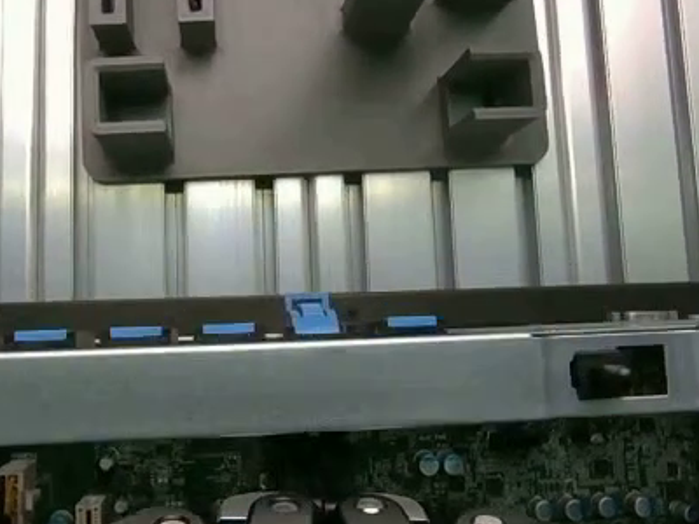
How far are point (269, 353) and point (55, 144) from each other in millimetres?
210

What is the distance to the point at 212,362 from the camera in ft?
0.42

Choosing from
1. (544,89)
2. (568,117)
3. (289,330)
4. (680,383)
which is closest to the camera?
(680,383)

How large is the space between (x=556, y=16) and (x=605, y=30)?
0.080 feet

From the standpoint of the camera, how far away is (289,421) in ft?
0.42

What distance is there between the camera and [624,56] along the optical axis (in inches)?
13.41

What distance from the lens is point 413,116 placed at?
0.32 metres

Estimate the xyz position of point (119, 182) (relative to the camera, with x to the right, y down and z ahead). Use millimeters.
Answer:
(-101, -35, 294)

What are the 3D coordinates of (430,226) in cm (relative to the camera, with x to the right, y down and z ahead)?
(3.6, -1.6, 31.6)

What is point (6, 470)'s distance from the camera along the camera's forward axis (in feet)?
0.79

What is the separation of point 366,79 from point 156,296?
0.14 m

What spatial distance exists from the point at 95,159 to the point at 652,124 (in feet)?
0.85

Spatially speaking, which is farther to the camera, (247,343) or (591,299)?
(591,299)

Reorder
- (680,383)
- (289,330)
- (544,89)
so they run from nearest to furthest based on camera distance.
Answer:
(680,383), (289,330), (544,89)

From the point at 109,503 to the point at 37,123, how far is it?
165mm

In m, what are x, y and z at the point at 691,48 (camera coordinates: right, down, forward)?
(0.164, -0.104, 0.346)

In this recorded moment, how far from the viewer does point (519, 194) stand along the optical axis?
1.068ft

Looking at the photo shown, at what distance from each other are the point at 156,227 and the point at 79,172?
0.139 ft

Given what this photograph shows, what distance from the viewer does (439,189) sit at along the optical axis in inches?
12.62

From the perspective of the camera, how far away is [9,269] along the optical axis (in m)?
0.28

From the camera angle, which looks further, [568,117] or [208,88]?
[568,117]

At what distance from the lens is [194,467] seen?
0.884ft

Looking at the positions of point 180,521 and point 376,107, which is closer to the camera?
point 180,521
